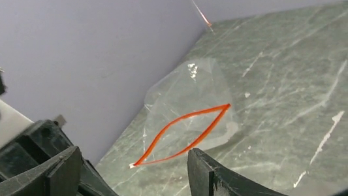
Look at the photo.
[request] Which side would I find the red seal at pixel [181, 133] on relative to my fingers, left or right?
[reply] right
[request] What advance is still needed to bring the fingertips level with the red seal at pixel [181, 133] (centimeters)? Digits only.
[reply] 25.6
